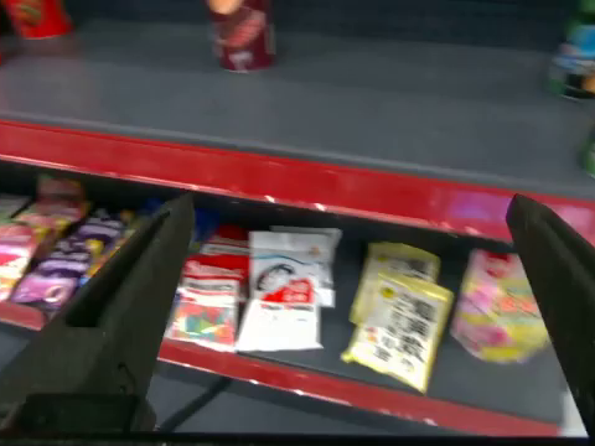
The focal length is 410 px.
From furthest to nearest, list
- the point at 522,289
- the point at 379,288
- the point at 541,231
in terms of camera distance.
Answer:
the point at 379,288 → the point at 522,289 → the point at 541,231

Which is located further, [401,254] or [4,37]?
[401,254]

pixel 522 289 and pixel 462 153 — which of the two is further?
pixel 522 289

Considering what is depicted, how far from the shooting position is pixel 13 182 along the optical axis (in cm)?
104.0

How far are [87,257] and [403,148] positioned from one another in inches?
28.08

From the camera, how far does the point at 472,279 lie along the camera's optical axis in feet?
1.89

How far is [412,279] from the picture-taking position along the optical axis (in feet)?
2.45

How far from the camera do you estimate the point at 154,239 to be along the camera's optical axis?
0.345ft

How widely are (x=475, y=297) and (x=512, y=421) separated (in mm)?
205

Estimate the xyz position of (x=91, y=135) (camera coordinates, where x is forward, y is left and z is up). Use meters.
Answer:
(0.394, 0.193, 0.082)

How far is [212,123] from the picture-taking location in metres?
0.39

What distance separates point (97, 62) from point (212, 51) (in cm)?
14.1

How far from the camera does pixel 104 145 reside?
0.39 metres

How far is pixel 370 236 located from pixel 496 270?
31.0cm

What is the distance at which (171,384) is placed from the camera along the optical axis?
106.6 centimetres

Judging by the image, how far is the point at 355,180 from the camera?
33.2 centimetres

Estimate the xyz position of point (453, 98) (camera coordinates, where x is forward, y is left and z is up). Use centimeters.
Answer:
(41.7, -16.2, 12.9)

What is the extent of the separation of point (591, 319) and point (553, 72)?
434mm

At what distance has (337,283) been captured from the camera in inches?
30.39

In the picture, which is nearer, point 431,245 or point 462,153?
point 462,153

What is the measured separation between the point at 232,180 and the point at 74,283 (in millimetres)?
575

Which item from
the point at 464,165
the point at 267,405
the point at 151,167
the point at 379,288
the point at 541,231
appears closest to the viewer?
the point at 541,231

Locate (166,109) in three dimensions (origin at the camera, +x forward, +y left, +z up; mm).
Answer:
(416, 130, 113)
